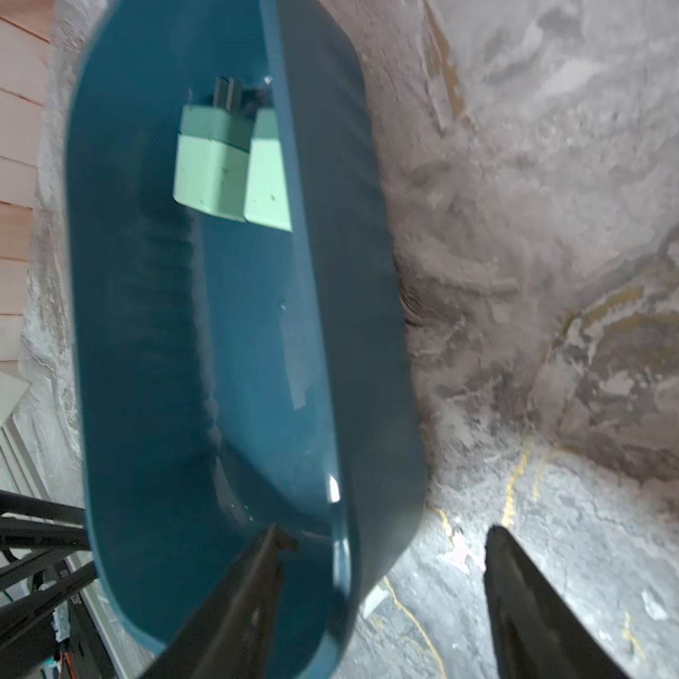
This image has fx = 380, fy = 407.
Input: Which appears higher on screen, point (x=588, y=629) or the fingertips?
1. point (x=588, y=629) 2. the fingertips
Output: 2
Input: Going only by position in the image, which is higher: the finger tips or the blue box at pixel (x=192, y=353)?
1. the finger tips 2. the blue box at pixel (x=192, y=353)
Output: 2
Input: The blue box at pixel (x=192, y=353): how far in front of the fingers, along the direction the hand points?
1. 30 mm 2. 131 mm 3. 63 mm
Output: 2
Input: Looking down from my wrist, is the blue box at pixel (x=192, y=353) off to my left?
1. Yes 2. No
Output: 1
